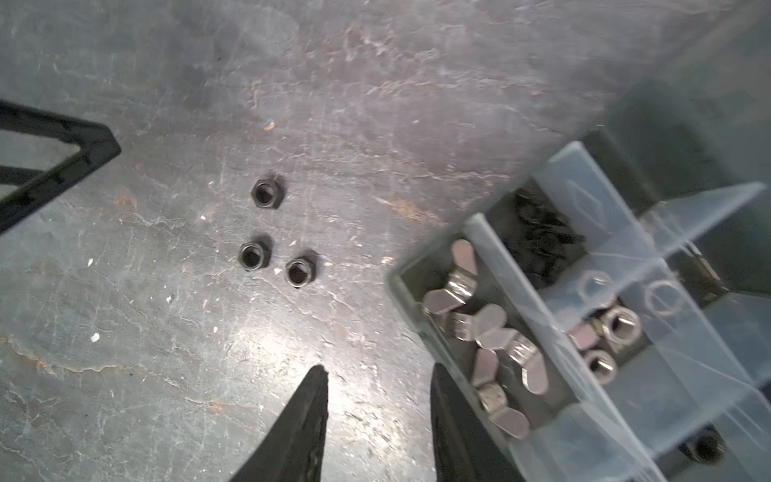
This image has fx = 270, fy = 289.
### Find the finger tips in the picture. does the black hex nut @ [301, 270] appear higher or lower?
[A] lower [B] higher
[B]

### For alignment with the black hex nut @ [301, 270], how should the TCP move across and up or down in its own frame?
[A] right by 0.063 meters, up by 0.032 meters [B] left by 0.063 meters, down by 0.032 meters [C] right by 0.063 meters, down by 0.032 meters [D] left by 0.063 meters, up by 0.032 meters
[B]

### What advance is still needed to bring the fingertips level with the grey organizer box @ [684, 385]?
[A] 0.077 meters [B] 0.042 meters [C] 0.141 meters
[B]

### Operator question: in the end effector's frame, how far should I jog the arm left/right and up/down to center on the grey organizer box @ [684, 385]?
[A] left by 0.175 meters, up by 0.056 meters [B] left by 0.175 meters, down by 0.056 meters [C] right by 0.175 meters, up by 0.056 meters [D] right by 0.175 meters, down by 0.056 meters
[D]

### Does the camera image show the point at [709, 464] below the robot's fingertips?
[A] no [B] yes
[B]

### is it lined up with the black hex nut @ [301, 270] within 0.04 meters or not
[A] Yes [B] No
[B]

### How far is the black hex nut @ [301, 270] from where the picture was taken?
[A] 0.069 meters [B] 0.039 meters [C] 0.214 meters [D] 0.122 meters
[C]

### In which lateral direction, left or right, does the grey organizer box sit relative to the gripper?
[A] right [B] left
[A]

